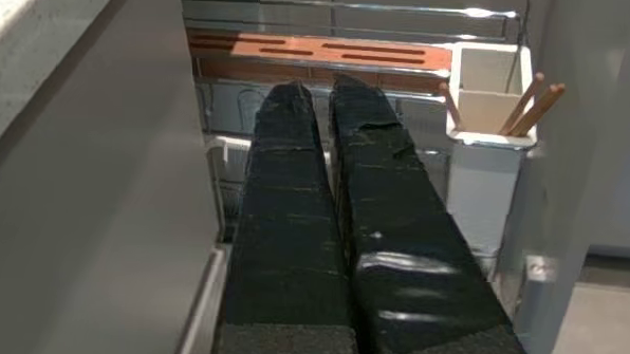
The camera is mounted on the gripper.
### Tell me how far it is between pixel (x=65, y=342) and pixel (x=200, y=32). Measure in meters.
Looks like 0.471 meters.

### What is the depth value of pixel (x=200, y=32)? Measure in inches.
About 30.7 inches from the camera.

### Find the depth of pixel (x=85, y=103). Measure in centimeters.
37.8 centimeters from the camera.

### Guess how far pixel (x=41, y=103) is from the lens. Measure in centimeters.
Looks like 32.9 centimeters.

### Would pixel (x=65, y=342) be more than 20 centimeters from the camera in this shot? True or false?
true

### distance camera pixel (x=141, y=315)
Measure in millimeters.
It's roughly 503 millimeters from the lens.

